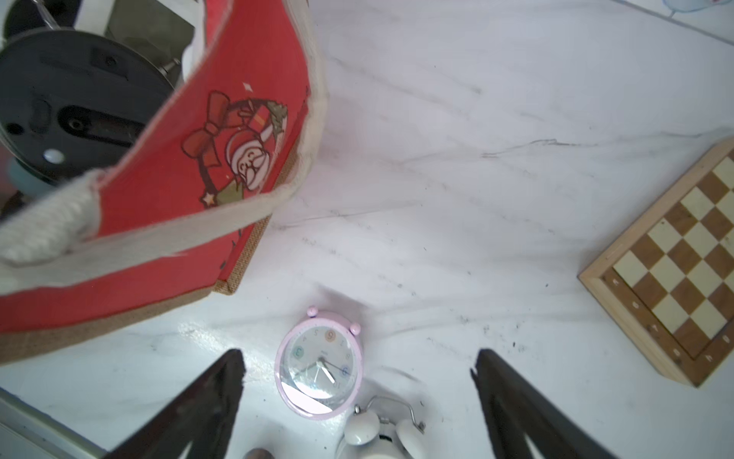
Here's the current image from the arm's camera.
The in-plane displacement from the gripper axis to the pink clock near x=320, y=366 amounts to 4 centimeters to the left and 14 centimeters down.
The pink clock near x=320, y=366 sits 18 centimeters from the gripper's fingertips.
